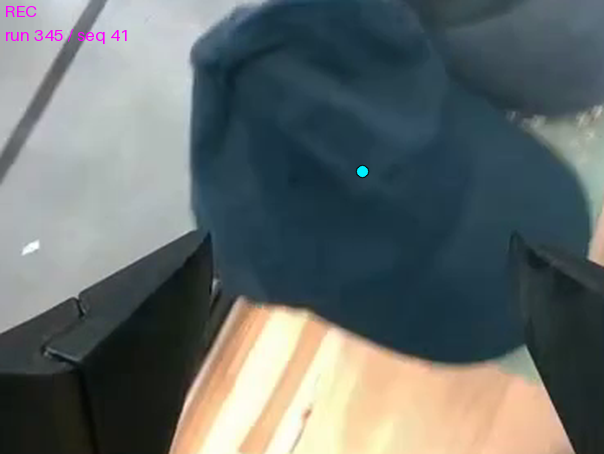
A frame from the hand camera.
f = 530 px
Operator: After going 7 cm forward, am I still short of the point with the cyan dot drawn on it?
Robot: Yes.
